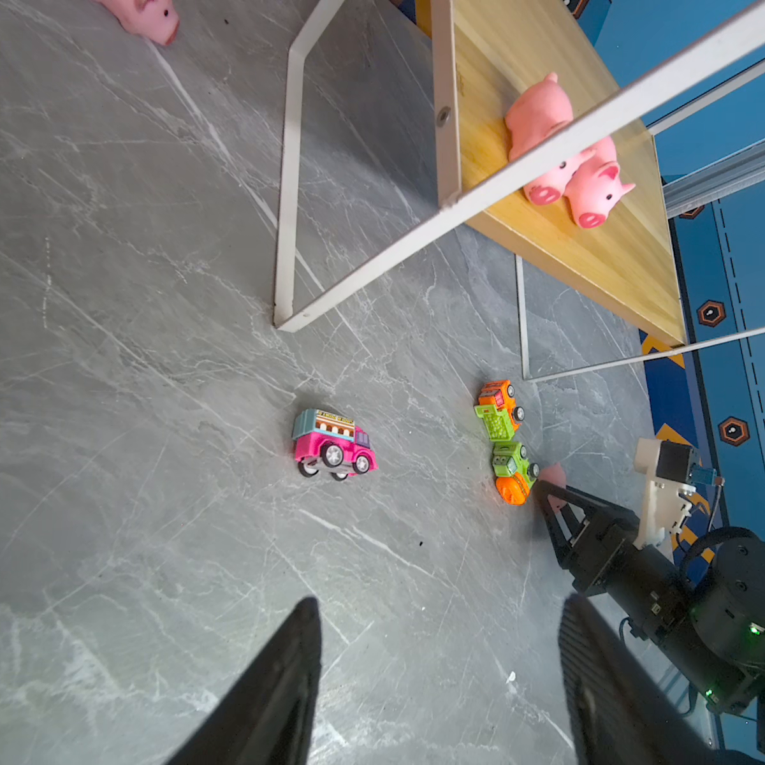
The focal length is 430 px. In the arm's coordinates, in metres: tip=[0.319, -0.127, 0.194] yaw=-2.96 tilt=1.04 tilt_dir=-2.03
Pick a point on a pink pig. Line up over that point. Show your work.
Pink pig: pixel (594, 189)
Where the gripper would land: (179, 562)
Error right in the picture ~ 0.112 m
Error up in the picture ~ 0.169 m
Picture right, in the arm's axes = (cos(yaw), sin(yaw)) = (cos(-2.96), sin(-2.96)) = (-0.984, -0.181)
Picture up, in the arm's axes = (-sin(yaw), cos(yaw)) = (0.181, -0.984)
Move = error right * picture right + error up * picture up = 0.112 * (-0.984, -0.181) + 0.169 * (0.181, -0.984) = (-0.080, -0.187) m
Target = tip + move = (0.319, -0.127) + (-0.080, -0.187) = (0.239, -0.314) m
Distance to move = sqrt((-0.080)**2 + (-0.187)**2) = 0.203 m
Already lined up (within 0.02 m)? 0.203 >= 0.02, so no
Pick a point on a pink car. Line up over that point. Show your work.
Pink car: pixel (330, 442)
Where the gripper would land: (179, 562)
Error right in the picture ~ 0.063 m
Error up in the picture ~ 0.060 m
Picture right, in the arm's axes = (cos(yaw), sin(yaw)) = (cos(-2.96), sin(-2.96)) = (-0.984, -0.181)
Picture up, in the arm's axes = (-sin(yaw), cos(yaw)) = (0.181, -0.984)
Move = error right * picture right + error up * picture up = 0.063 * (-0.984, -0.181) + 0.060 * (0.181, -0.984) = (-0.051, -0.070) m
Target = tip + move = (0.319, -0.127) + (-0.051, -0.070) = (0.268, -0.197) m
Distance to move = sqrt((-0.051)**2 + (-0.070)**2) = 0.087 m
Already lined up (within 0.02 m)? 0.087 >= 0.02, so no
